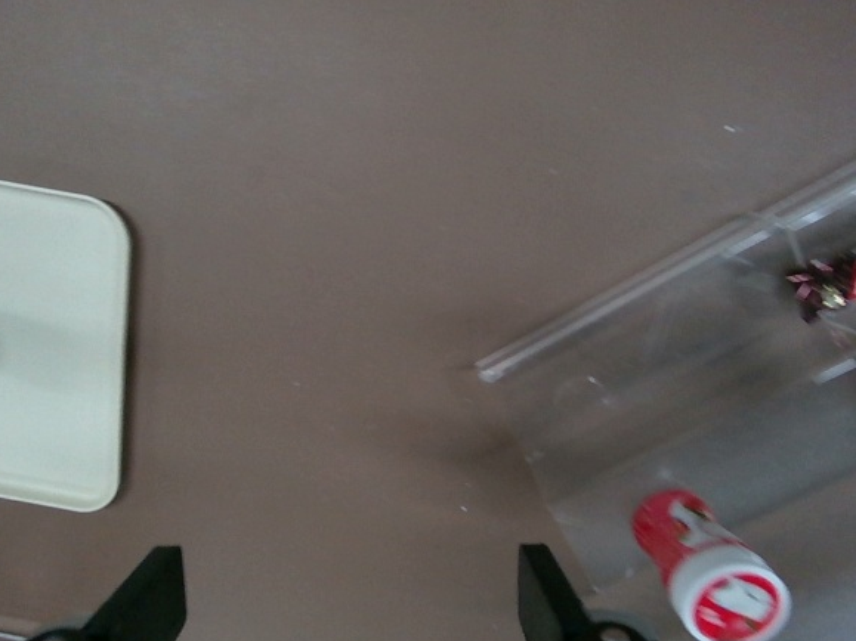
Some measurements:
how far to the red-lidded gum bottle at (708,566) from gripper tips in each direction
17.7 centimeters right, 7.7 centimeters down and 13.5 centimeters forward
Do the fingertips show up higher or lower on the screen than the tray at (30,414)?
lower
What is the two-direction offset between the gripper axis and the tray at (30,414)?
29.4 centimeters left and 3.8 centimeters down
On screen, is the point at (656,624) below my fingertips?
yes
